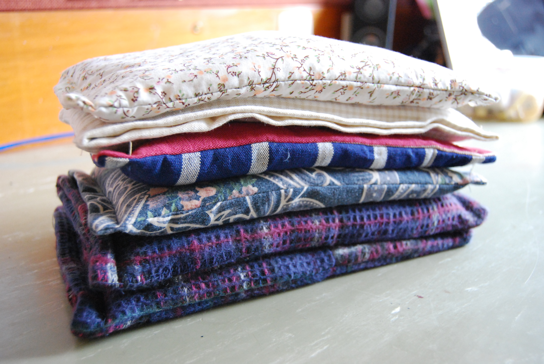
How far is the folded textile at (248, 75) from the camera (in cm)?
38.4
